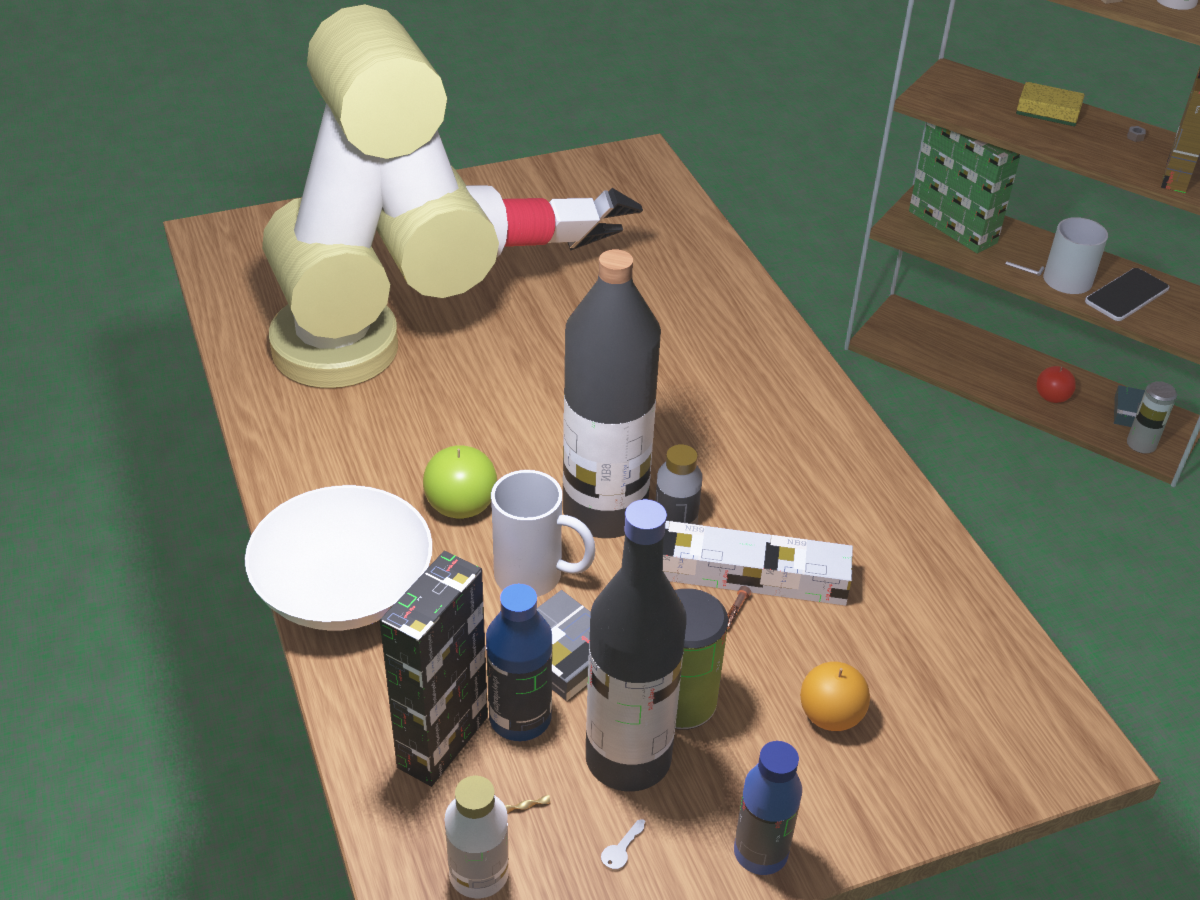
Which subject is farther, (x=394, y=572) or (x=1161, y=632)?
(x=1161, y=632)

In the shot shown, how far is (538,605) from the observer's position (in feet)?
4.54

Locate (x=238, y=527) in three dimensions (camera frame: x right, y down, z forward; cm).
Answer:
(-61.2, 13.1, 244.3)

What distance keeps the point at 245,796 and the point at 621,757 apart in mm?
1032

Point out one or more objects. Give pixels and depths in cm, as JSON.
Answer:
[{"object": "key", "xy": [619, 850], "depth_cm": 119.0}]

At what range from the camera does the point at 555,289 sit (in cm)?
175.3

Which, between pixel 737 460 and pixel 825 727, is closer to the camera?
pixel 825 727

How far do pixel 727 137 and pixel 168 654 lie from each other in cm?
184.9

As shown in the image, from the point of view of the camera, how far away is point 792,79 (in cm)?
362.0

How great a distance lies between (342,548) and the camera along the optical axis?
1.42m

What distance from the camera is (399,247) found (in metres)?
1.50

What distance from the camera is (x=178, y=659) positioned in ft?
7.33

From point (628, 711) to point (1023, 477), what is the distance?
1.62 meters

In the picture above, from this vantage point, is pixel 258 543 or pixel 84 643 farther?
pixel 84 643

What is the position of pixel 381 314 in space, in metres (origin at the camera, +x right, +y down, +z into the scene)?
(-0.250, -0.155, 1.650)

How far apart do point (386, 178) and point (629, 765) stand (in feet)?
2.15

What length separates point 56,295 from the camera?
289.3 centimetres

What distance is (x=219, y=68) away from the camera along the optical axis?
3577 millimetres
